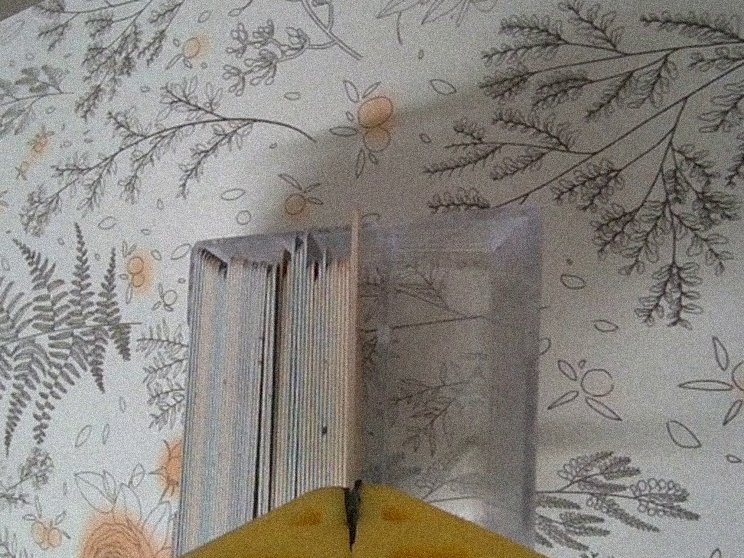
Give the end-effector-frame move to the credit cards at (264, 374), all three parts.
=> left: 1.9 cm, up: 0.1 cm and forward: 4.2 cm
